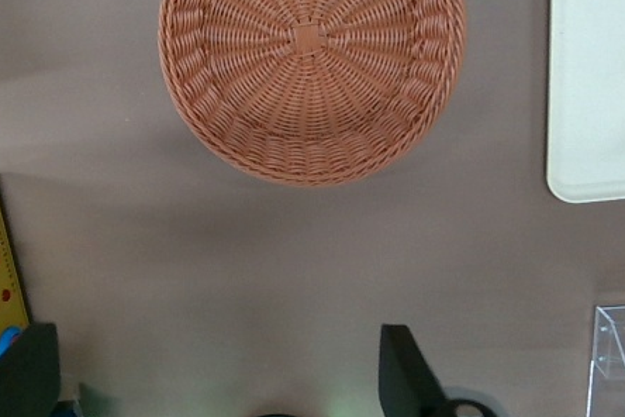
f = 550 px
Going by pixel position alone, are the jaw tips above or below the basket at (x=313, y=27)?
below
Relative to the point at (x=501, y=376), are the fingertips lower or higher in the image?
higher
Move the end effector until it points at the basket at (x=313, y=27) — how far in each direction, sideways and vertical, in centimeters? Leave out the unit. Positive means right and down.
6.4, -11.8
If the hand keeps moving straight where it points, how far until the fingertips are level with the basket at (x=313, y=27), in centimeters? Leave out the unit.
41.9
